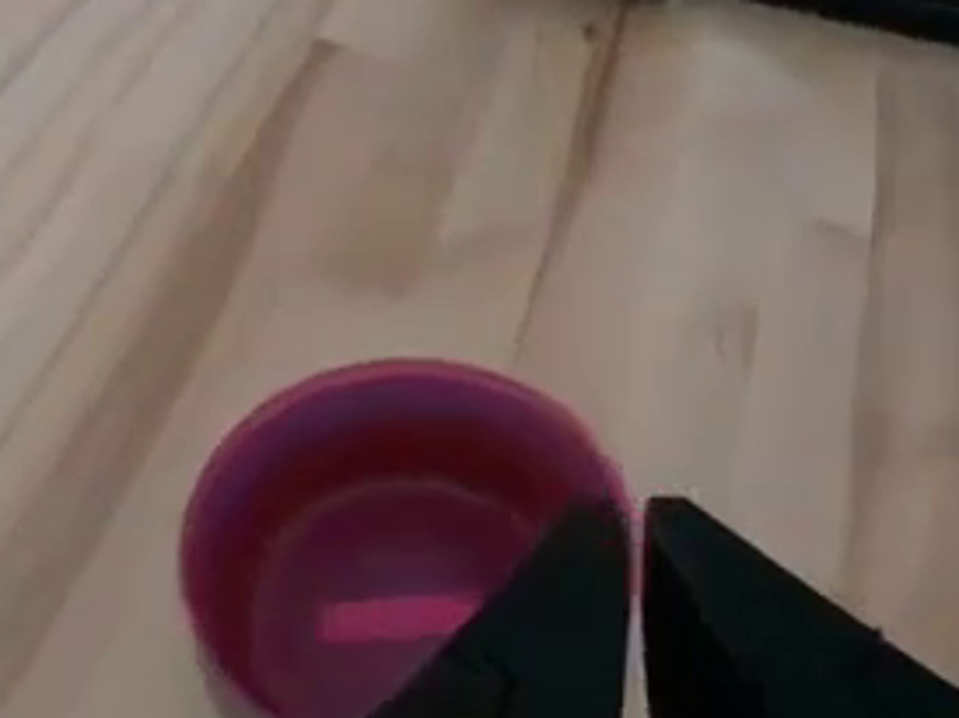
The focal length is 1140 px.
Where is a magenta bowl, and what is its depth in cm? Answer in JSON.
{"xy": [383, 551], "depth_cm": 33.4}
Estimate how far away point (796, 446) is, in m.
0.432
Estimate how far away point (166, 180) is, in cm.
47.7
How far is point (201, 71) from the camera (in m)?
0.522
